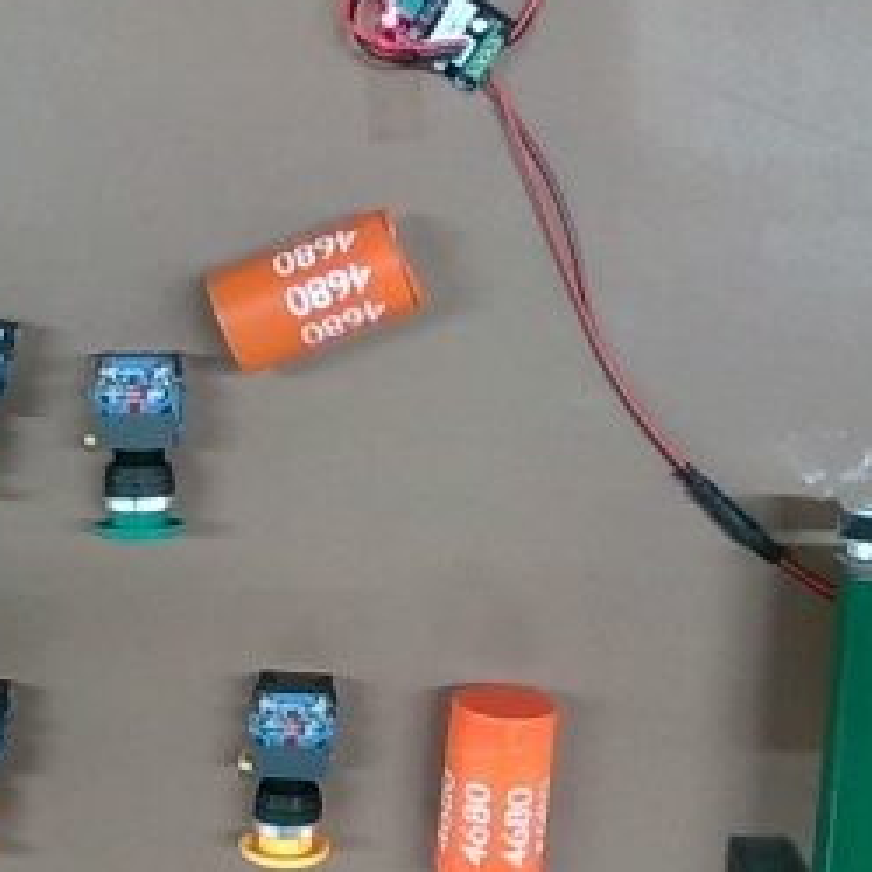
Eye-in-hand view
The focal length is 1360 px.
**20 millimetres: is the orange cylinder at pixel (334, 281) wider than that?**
Yes

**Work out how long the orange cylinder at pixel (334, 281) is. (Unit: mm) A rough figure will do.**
75 millimetres

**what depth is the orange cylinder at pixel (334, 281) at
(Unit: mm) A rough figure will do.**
543 millimetres

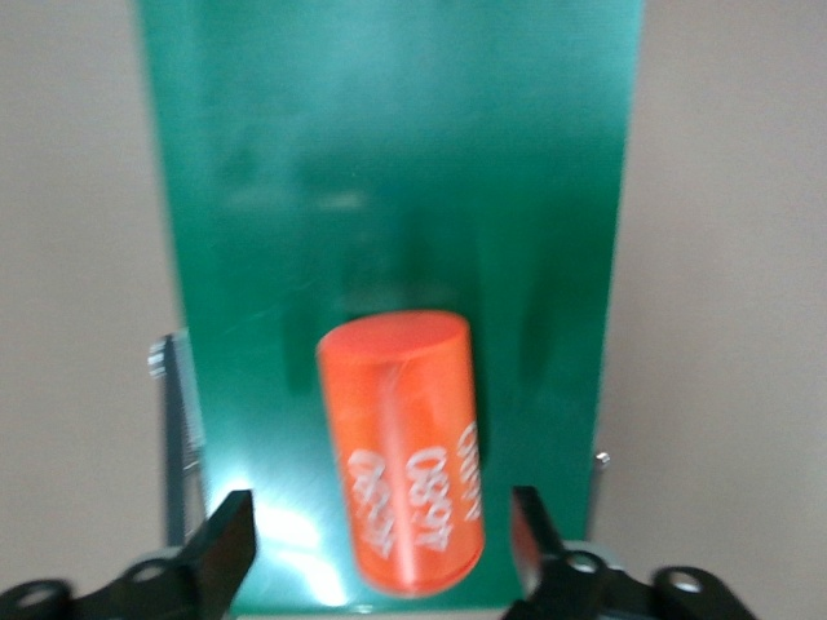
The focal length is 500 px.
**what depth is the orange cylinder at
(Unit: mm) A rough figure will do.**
141 millimetres

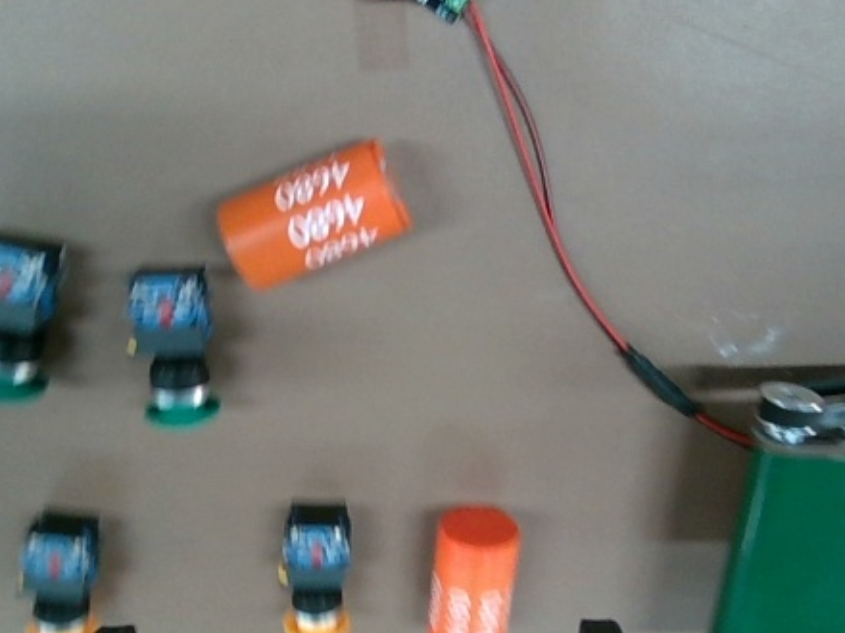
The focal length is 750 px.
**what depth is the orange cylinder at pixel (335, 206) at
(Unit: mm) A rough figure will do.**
328 millimetres

